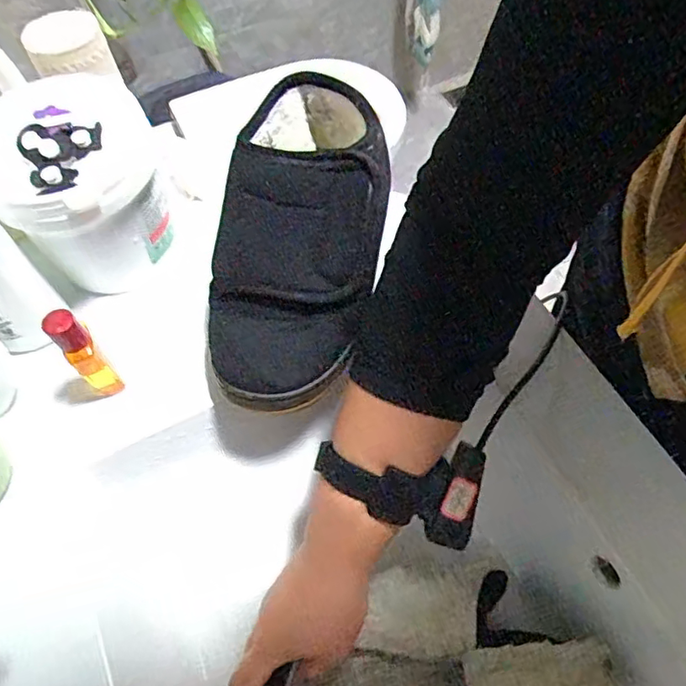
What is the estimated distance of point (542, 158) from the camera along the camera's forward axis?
349 millimetres

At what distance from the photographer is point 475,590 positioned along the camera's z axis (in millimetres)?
411

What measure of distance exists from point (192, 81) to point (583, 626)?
1370 mm

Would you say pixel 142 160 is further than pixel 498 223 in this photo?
Yes

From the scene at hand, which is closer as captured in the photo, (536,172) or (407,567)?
(536,172)

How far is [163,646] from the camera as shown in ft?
1.40

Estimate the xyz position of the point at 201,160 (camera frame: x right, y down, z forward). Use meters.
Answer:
(-0.313, -0.402, 1.240)

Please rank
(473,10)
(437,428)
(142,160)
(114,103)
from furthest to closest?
(473,10) > (142,160) > (114,103) > (437,428)

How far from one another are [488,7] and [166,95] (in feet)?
3.19

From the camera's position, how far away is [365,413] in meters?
0.36

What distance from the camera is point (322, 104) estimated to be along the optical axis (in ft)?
1.50

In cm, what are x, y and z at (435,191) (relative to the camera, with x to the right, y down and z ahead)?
(5.8, -9.6, 35.4)

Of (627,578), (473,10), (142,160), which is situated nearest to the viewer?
(627,578)

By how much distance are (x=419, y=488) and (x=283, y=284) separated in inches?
6.56

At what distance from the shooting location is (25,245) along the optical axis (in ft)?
1.50

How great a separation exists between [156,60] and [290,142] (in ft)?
3.17

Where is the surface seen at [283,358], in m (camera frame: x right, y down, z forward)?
(-0.042, 0.011, 0.395)

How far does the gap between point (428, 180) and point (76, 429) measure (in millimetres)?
316

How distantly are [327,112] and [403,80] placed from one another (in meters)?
1.28

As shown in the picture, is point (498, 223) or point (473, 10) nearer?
point (498, 223)

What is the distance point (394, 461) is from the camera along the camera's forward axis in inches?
14.03

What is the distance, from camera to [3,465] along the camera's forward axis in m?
0.39

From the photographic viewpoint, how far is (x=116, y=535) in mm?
428
